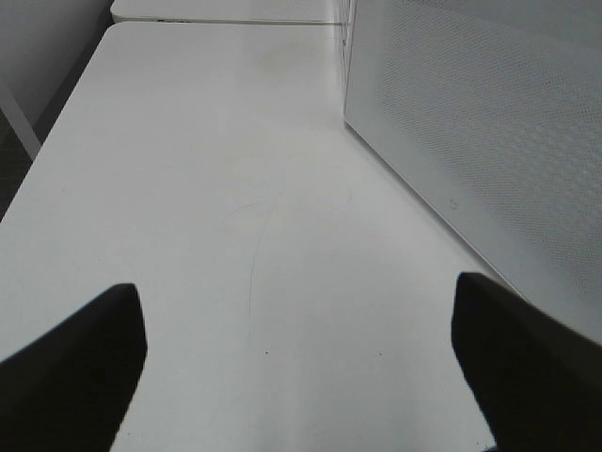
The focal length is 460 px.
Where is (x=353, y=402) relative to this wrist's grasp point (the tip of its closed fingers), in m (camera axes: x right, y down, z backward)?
(0.040, 0.115, -0.228)

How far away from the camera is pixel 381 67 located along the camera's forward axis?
0.463 meters

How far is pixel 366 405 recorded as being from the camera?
0.348 meters

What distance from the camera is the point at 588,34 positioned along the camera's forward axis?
0.272 m

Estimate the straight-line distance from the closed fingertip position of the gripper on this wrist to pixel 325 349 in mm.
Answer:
269

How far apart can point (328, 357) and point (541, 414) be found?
0.300m

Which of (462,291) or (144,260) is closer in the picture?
(462,291)

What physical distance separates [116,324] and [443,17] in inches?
13.86

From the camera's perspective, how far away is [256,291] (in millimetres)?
410

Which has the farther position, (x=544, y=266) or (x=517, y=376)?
(x=544, y=266)

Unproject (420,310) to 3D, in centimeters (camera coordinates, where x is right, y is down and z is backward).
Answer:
(10.4, 9.0, -40.0)

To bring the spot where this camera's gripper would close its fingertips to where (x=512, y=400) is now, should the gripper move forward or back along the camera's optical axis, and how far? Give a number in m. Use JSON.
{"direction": "back", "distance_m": 0.026}

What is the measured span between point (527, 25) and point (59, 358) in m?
0.327

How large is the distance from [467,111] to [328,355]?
22.7 cm

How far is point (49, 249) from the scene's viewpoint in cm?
44.0

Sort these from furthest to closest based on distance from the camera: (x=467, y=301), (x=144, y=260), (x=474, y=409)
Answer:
(x=144, y=260) → (x=474, y=409) → (x=467, y=301)

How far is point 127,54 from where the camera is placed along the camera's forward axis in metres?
0.660

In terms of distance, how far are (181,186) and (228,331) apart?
0.582 feet

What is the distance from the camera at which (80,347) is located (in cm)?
8.9

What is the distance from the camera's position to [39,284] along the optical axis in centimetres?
41.4

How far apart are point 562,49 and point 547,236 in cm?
13.9

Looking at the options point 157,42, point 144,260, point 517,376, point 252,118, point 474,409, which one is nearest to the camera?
point 517,376

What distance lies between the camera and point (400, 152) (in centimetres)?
48.6

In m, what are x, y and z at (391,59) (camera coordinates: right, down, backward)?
(0.088, -0.139, -0.444)

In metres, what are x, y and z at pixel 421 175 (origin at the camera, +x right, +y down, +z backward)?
(0.123, -0.030, -0.468)

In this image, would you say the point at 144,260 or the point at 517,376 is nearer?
the point at 517,376

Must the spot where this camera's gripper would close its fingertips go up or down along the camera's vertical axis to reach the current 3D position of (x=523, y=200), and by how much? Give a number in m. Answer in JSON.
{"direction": "up", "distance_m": 0.036}
